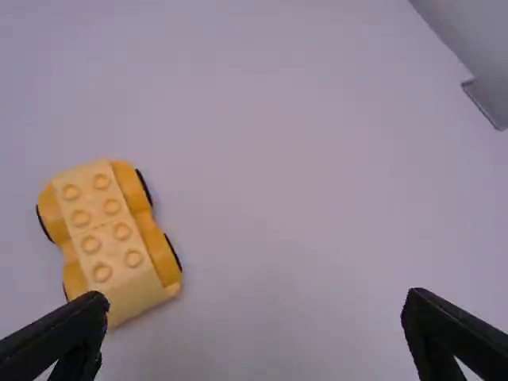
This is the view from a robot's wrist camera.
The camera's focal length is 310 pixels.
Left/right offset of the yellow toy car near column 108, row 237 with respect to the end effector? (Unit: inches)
3.1 in to the left
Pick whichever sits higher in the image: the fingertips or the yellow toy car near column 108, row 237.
the yellow toy car near column 108, row 237
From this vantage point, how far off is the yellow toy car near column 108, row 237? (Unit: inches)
6.5 in
